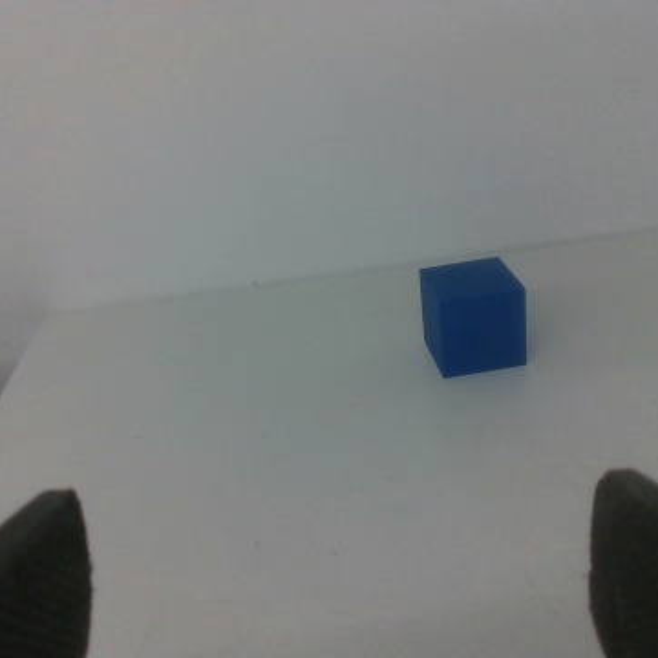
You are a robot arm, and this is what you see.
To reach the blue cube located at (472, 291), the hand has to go right.
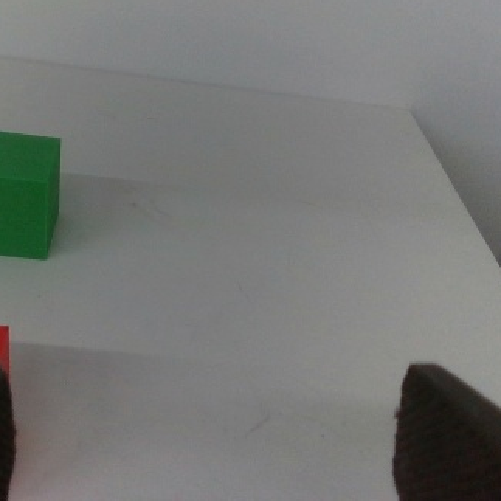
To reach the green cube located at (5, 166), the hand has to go left.
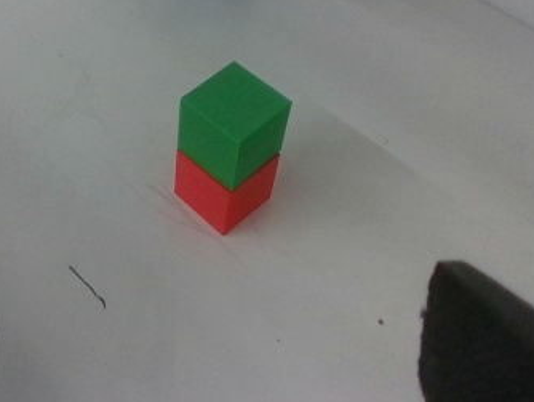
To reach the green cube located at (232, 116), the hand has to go right.
